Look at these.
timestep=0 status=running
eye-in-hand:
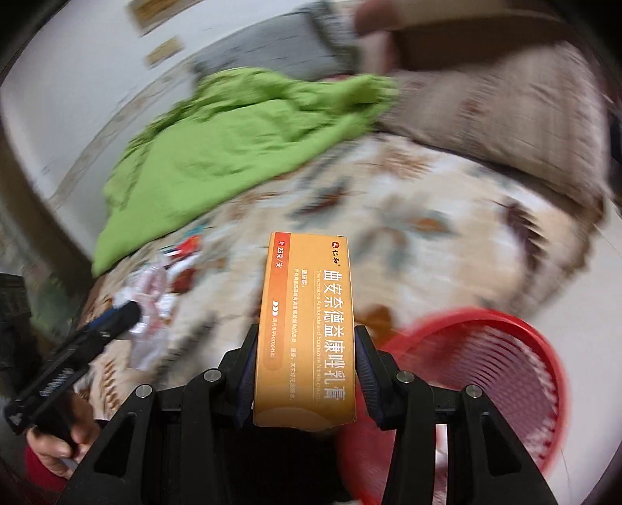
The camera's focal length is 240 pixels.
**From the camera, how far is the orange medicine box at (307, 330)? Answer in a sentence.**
It's roughly 10.6 centimeters from the lens.

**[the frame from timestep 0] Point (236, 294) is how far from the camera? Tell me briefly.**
34.5 centimeters, roughly.

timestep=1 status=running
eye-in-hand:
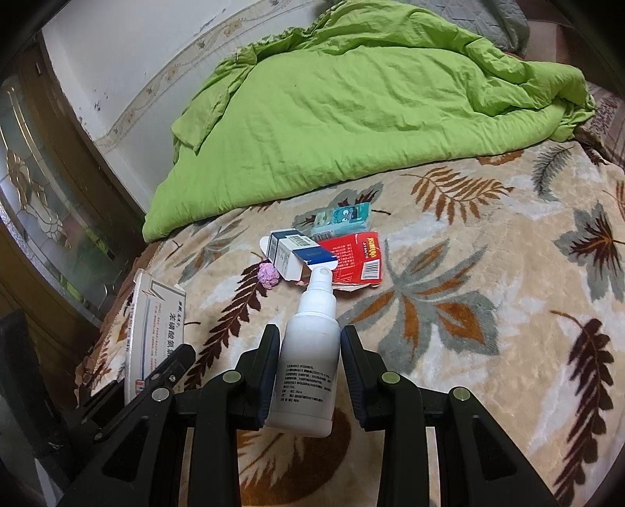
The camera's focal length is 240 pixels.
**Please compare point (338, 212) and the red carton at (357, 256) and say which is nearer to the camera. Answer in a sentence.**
The red carton at (357, 256) is closer.

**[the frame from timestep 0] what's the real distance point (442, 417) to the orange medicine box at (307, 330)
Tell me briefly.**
Somewhere around 6.9 centimeters.

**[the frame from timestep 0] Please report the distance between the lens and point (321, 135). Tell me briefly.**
Maybe 59.7 centimeters.

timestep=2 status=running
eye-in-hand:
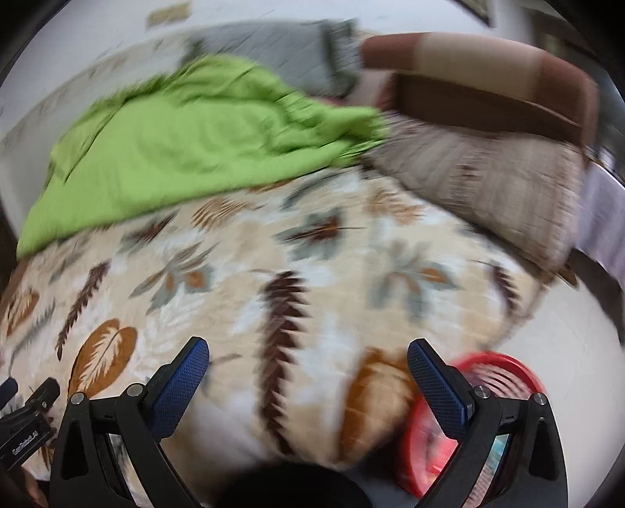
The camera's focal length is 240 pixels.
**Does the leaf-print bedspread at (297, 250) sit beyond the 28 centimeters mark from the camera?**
yep

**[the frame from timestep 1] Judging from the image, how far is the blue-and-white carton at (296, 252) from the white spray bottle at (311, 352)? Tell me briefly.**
Roughly 14.0 centimeters.

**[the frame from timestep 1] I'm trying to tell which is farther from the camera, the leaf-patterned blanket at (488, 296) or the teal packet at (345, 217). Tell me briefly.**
The teal packet, I'd say.

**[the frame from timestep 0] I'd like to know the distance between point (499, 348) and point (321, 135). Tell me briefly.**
Around 64.0 centimeters.

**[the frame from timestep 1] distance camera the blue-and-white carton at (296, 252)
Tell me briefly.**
Somewhere near 24.0 centimeters.

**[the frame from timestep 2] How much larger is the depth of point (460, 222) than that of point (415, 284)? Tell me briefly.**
About 11.4 centimeters.

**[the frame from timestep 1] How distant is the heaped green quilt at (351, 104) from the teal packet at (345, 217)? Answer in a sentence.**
They're about 27.9 centimeters apart.

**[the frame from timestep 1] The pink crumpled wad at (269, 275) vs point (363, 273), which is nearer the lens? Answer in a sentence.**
Point (363, 273) is closer to the camera.

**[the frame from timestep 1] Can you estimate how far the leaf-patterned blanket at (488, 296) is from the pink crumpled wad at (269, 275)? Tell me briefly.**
Close to 23.1 centimeters.

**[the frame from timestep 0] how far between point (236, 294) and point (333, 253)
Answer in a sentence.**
It comes to 24.9 centimeters.

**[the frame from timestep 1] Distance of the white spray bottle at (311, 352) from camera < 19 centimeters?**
yep

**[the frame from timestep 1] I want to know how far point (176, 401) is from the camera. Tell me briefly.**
About 7.1 centimeters from the camera.

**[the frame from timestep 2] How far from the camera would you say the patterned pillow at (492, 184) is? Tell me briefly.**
Close to 37.5 centimeters.

